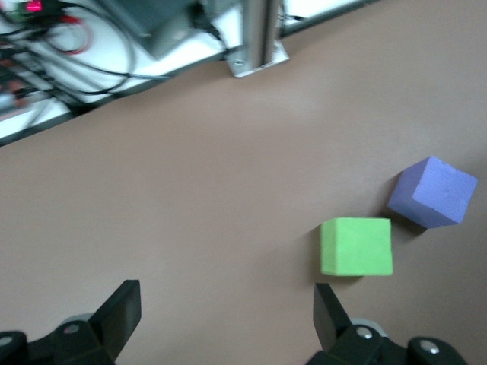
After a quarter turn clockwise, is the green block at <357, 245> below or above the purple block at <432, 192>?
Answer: above
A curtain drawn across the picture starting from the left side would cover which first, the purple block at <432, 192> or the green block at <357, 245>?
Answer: the green block
